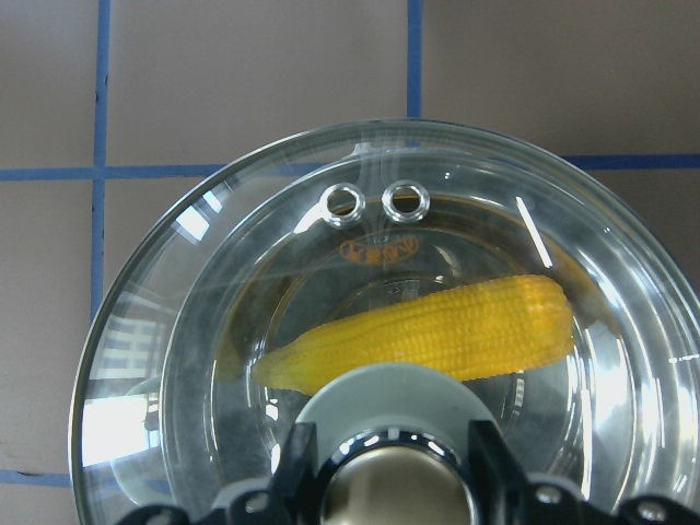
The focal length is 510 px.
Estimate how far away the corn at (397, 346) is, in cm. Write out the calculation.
Actual span ~ 16.8 cm
Opposite edges: (253, 377), (571, 311)
Span in the image = sqrt((571 - 253)**2 + (377 - 311)**2) = 325 px
Depth = focal length * actual span / span in the image = 510 * 16.8 / 325 = 26.4 cm
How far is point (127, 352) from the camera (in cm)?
21.1
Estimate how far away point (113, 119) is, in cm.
39.4
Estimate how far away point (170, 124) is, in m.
0.388
